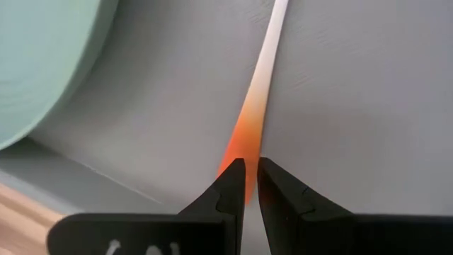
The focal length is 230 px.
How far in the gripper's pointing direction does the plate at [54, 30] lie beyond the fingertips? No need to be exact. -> approx. 3 centimeters
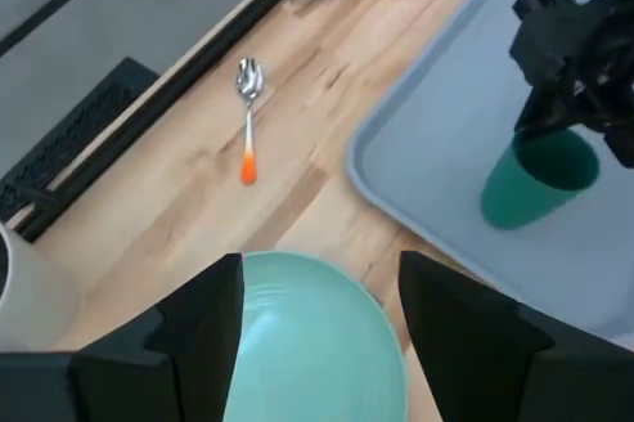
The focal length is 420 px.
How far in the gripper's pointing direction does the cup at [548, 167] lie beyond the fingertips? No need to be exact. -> approx. 29 centimeters
